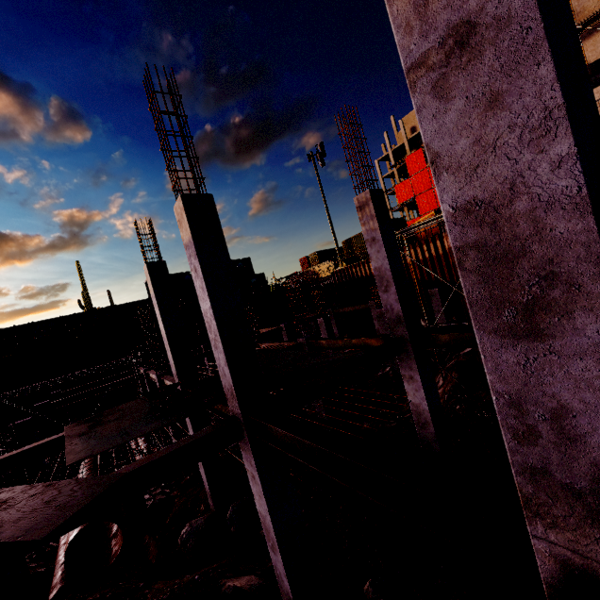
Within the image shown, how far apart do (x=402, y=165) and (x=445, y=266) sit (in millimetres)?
52736

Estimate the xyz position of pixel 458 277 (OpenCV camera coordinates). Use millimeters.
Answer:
(5930, -831, 11338)

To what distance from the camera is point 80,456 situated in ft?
18.8

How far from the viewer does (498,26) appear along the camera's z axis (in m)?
1.35

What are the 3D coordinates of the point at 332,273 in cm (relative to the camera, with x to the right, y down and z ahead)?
(309, -256, 2877)

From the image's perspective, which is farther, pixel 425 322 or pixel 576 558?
pixel 425 322

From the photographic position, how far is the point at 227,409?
6.92 m

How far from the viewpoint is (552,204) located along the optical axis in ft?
4.40

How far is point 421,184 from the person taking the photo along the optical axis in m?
59.0

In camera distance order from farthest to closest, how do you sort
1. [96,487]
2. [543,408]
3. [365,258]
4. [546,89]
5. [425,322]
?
1. [365,258]
2. [425,322]
3. [96,487]
4. [543,408]
5. [546,89]

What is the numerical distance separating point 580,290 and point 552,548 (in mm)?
1468

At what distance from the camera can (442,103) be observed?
1.60 m

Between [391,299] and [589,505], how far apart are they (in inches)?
279

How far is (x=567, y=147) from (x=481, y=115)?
412 mm

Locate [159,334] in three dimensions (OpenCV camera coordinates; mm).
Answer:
(-12719, 3128, 27387)

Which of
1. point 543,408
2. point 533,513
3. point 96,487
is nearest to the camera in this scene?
point 543,408

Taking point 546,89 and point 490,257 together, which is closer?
point 546,89

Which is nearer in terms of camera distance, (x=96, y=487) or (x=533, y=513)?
(x=533, y=513)

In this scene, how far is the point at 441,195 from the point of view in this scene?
5.63ft

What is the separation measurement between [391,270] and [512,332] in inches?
269

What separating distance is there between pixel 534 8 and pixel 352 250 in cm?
2762

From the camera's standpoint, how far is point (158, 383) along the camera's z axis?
1371 cm

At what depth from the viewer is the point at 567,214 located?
1308 mm
